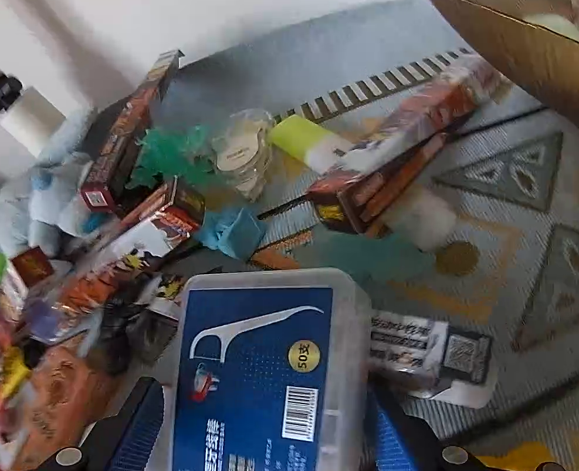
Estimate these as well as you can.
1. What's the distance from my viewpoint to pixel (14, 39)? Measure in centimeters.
24.7 cm.
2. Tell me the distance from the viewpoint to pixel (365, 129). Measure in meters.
0.198 m.
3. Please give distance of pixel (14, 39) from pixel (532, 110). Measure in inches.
17.0 in.
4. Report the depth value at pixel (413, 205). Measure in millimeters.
138 mm.
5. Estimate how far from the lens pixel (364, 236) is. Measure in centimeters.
13.8 cm.
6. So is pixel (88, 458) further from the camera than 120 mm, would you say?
No.
